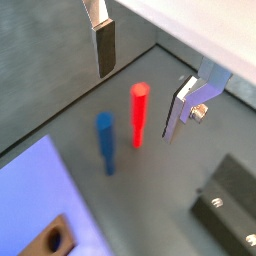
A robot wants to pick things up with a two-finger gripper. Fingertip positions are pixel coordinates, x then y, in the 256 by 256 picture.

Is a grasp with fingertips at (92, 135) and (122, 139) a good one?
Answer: Yes

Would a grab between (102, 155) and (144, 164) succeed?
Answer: No

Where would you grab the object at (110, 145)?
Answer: [[91, 143], [121, 135]]

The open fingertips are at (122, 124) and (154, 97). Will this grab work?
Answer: Yes

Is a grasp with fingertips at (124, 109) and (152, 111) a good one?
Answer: Yes

